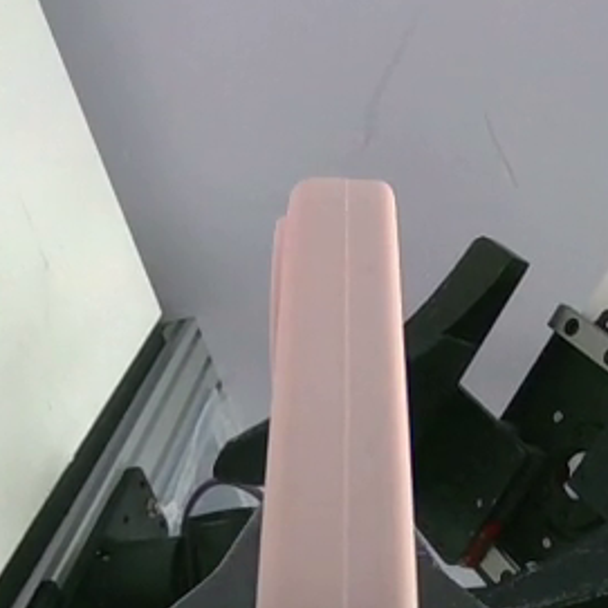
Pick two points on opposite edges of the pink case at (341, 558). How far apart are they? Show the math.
True size ≈ 1.4 cm
Endpoints: (259, 556), (416, 561)
Apparent size = √((416 − 259)² + (561 − 556)²) = 157 px
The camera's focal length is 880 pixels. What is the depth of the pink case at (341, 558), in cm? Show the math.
Distance = focal length × true size ÷ apparent size = 880 × 1.4 ÷ 157 = 7.8 cm
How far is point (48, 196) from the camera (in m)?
0.604
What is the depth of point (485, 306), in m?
0.300
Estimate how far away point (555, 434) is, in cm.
29.9
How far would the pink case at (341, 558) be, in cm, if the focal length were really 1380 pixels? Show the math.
Distance = focal length × true size ÷ apparent size = 1380 × 1.4 ÷ 157 = 12.3 cm
